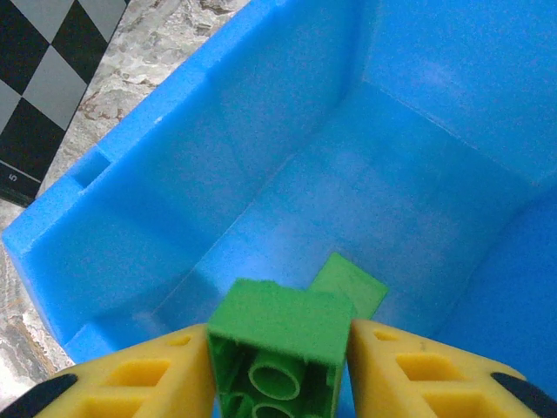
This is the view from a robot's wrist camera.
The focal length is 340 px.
[request] Would you say the spot at column 83, row 110 or the small green plastic brick near column 278, row 326 is farther from the camera?
[reply] The spot at column 83, row 110 is further away.
[request] Would you say the spot at column 513, row 192 or the spot at column 490, row 58 is farther from the camera?
[reply] The spot at column 513, row 192 is further away.
[request] Would you say the spot at column 229, row 120 or the spot at column 446, row 67 is farther from the camera?
[reply] The spot at column 446, row 67 is further away.
[request] Would you say the spot at column 204, row 353 or the spot at column 79, row 24 is farther from the camera?
[reply] The spot at column 79, row 24 is further away.
[request] How much distance lies between the small green plastic brick near column 278, row 326 and the spot at column 204, row 353, point to point in millimeters?
[reply] The distance is about 19 millimetres.
